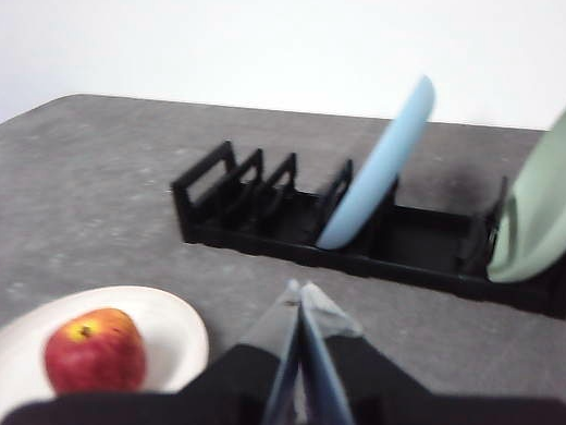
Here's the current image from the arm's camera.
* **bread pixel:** No bread visible
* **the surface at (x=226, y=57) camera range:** 89.3 cm
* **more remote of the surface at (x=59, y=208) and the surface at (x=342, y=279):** The surface at (x=59, y=208)
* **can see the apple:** Yes
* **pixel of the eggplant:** Eggplant not found
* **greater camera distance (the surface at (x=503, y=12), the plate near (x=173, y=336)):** The surface at (x=503, y=12)
